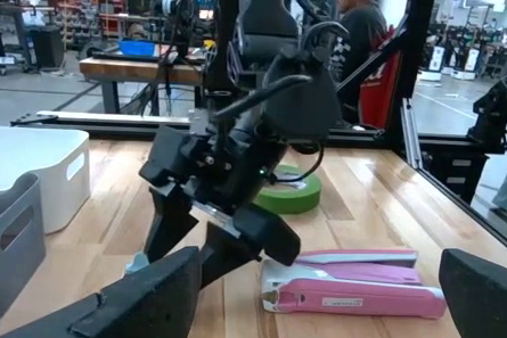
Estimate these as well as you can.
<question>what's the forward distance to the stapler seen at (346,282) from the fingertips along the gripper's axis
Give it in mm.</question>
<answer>Approximately 193 millimeters.</answer>
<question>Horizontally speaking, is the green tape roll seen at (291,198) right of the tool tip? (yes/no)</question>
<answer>No.</answer>
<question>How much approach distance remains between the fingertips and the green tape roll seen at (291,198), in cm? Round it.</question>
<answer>Approximately 38 centimeters.</answer>
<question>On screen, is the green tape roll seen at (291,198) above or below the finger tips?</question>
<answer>Above.</answer>
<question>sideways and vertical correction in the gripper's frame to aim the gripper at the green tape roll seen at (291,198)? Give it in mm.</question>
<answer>Left: 13 millimeters, down: 104 millimeters.</answer>
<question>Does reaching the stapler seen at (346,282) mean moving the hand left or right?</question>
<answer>Right.</answer>
